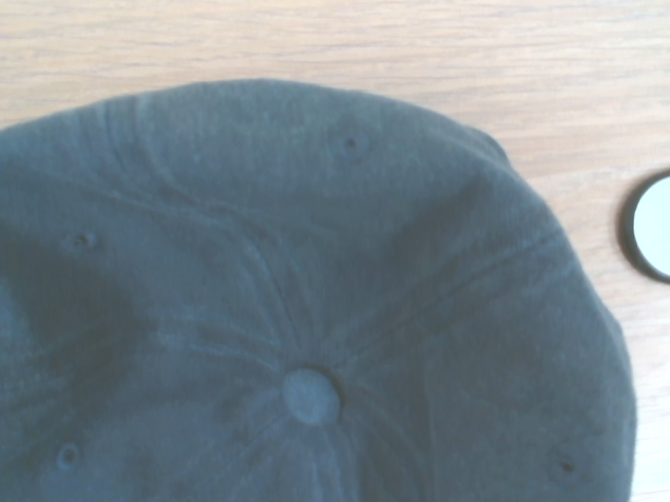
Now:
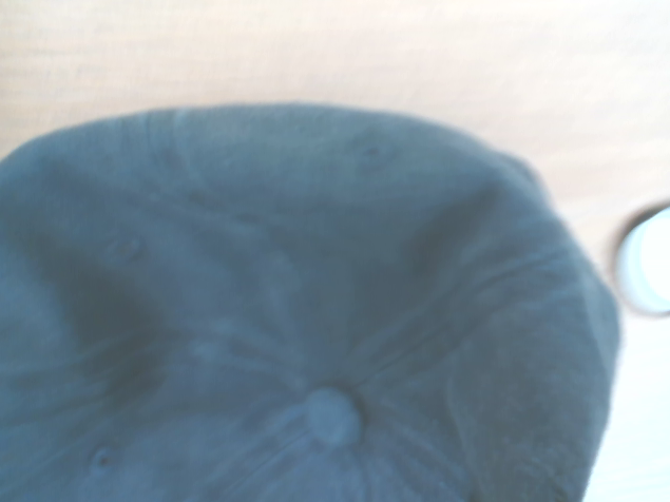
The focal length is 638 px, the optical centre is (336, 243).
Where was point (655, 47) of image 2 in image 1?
[645, 13]
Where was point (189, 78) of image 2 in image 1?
[150, 59]
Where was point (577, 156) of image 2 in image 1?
[563, 130]
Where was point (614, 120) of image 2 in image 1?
[602, 91]
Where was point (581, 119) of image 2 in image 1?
[567, 91]
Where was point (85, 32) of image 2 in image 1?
[42, 14]
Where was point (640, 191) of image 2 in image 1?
[632, 165]
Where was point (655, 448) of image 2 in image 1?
[655, 439]
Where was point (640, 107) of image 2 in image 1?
[630, 76]
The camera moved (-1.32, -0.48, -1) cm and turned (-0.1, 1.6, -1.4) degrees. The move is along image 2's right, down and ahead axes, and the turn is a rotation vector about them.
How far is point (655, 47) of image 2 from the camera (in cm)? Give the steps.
Same point in image 1: (645, 13)
Lens distortion: small
Without the rotation = (645, 13) rotated by (0.1, -1.6, 1.4) degrees = (629, 22)
Disparity in x = 629 - 655 = -26 px
Pixels from centre = 629 - 336 = 293 px
Depth = (focal length × move right - pixels from centre × move ahead) / disparity = (638 × (-1.32) - 293 × (-1)) / (-26) = (-842.16 - (-293)) / (-26) = -549.16 / (-26) = 21.1 cm
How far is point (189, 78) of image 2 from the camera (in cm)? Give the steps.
Same point in image 1: (150, 59)
Lens distortion: small
Without the rotation = (150, 59) rotated by (0.1, -1.6, 1.4) degrees = (135, 51)
Disparity in x = 135 - 189 = -54 px
Pixels from centre = 135 - 336 = -201 px
Depth = (focal length × move right - pixels from centre × move ahead) / disparity = (638 × (-1.32) - (-201) × (-1)) / (-54) = (-842.16 - 201) / (-54) = -1043.16 / (-54) = 19.3 cm
